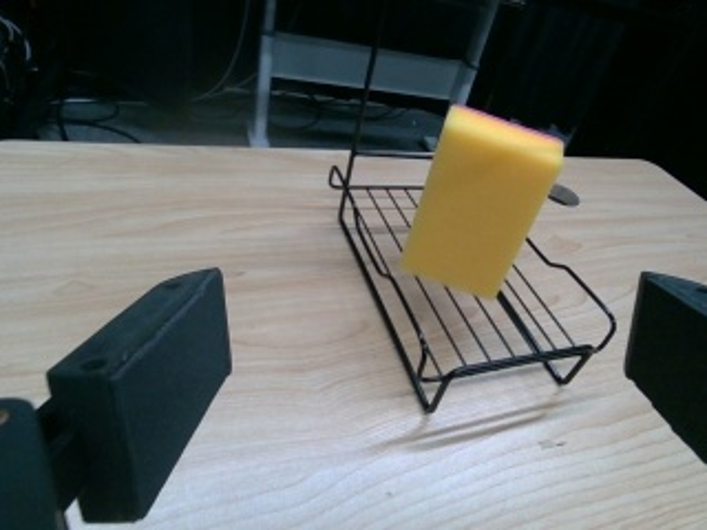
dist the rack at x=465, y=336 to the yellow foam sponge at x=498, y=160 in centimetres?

13.6 cm

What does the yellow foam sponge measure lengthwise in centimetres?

10.9 cm

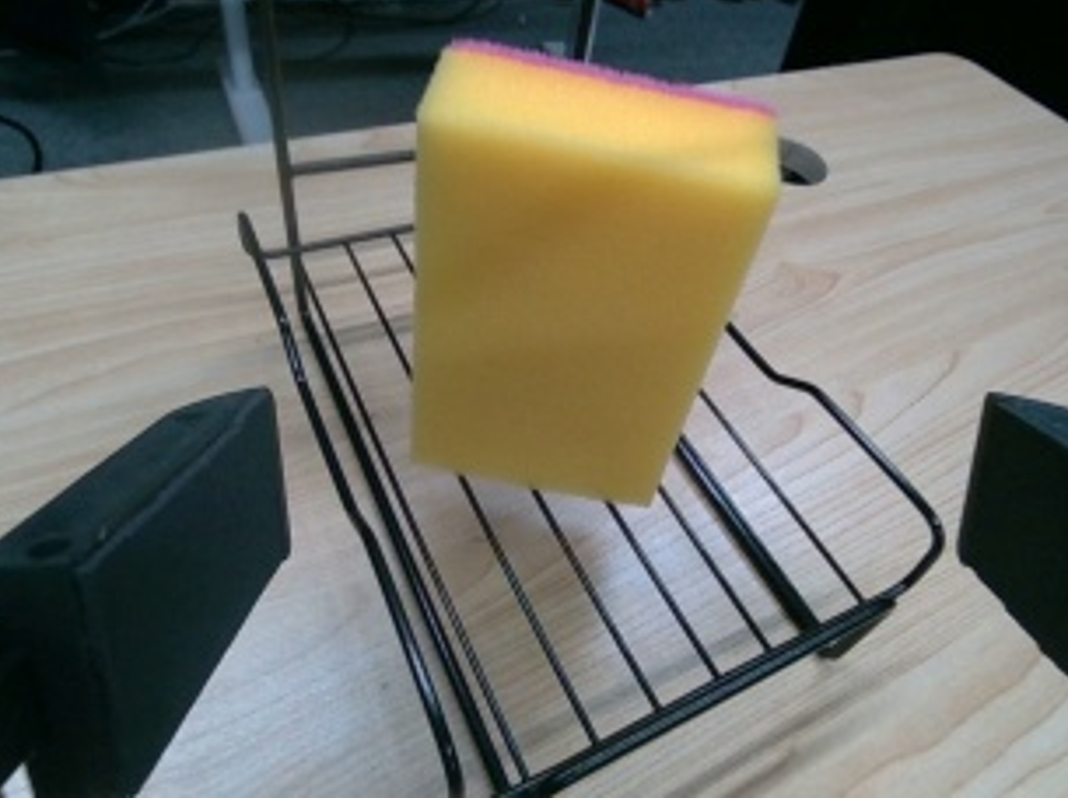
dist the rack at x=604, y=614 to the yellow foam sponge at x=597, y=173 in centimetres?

12.9 cm

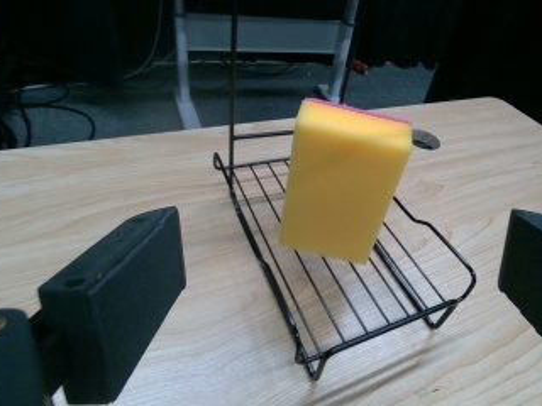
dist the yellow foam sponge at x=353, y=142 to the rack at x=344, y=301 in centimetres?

14.1 cm

